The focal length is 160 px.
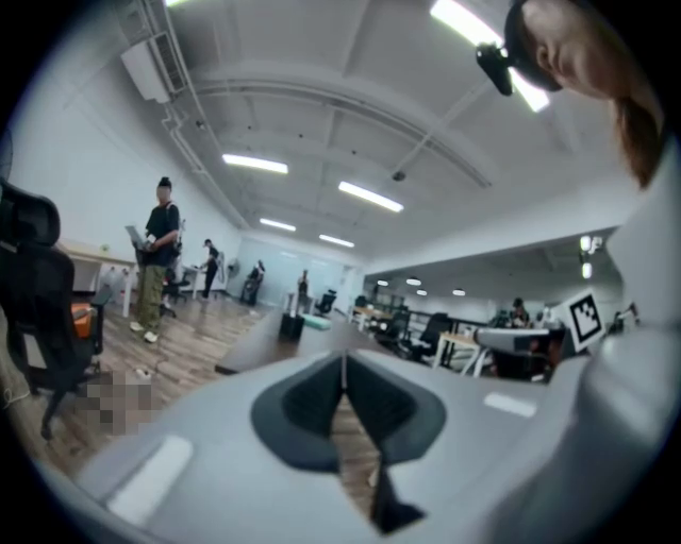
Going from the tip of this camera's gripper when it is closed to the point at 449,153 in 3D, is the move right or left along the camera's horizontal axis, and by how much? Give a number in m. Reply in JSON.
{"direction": "right", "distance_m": 1.578}

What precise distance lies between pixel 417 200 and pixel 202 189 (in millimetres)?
5213

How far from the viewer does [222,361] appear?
0.373 m

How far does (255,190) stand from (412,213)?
16.276ft

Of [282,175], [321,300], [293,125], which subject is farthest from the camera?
[321,300]

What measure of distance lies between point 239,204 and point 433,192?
5556mm

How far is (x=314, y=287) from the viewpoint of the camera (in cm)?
558.5

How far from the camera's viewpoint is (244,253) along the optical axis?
5337mm

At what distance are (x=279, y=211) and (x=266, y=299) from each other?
10.595 feet

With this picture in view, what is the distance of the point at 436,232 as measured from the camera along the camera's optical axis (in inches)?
128.93

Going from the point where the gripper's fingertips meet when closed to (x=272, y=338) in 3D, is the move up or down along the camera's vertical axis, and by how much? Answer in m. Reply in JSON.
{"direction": "down", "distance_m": 0.270}

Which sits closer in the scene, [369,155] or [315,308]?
[369,155]

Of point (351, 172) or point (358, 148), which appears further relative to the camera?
point (351, 172)

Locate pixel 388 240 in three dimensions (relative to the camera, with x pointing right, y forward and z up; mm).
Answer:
(1599, 5304, 1076)

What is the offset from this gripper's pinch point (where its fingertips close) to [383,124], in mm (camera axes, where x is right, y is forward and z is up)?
(561, 1596, 2082)

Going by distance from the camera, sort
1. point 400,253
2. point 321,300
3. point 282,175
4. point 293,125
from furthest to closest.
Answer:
point 321,300, point 400,253, point 282,175, point 293,125

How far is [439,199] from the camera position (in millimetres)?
3133

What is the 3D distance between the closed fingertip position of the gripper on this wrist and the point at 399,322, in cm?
302.4

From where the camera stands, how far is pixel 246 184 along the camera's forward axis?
4.214 metres

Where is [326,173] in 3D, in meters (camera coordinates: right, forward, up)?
(-0.370, 3.369, 2.287)

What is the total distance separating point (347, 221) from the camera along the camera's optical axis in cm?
562.1

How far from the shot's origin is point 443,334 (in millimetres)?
2185

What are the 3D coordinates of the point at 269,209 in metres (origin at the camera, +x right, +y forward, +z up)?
(-2.705, 5.486, 2.335)

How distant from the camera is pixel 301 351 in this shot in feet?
2.152

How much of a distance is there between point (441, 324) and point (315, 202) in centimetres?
466.6

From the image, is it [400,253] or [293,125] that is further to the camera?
[400,253]

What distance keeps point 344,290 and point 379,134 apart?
4668 millimetres
